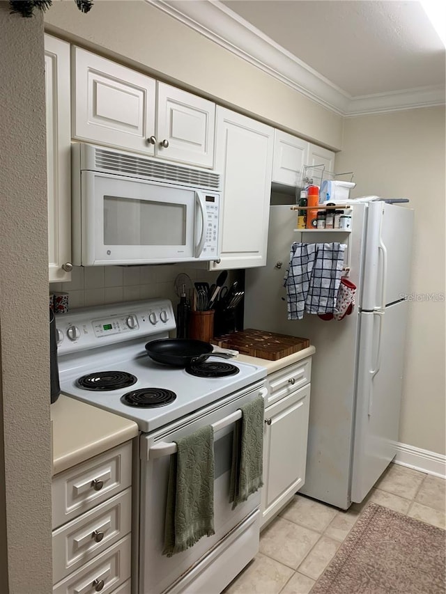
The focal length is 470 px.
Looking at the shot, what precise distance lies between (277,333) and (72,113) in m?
1.67

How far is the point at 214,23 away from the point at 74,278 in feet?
4.00

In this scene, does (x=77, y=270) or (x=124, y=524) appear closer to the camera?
(x=124, y=524)

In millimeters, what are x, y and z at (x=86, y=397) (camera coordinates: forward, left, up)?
(1653, 486, -358)

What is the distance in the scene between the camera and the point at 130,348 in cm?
216

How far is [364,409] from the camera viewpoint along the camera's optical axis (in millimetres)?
2582

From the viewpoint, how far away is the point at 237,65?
2.15 m

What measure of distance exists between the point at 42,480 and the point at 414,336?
8.66 ft

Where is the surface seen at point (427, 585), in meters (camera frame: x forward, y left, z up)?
(2.12, -0.93, -1.32)

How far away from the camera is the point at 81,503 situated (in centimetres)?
135

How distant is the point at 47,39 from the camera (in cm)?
144

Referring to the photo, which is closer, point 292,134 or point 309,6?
point 309,6

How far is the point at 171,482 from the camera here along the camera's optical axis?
1.57 metres

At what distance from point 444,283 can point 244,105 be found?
171cm

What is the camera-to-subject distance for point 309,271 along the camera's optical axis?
96.1 inches

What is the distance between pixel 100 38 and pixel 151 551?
1.72 m

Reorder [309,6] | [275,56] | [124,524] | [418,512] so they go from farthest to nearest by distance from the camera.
1. [418,512]
2. [275,56]
3. [309,6]
4. [124,524]

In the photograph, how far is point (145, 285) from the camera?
91.9 inches

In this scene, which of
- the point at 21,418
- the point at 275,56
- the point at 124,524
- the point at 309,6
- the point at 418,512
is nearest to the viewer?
the point at 21,418

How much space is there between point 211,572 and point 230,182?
1.72 meters

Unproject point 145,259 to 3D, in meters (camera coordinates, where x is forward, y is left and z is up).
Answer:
(1.84, 0.31, 0.15)

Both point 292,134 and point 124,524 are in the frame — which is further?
point 292,134

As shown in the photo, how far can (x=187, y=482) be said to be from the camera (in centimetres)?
160
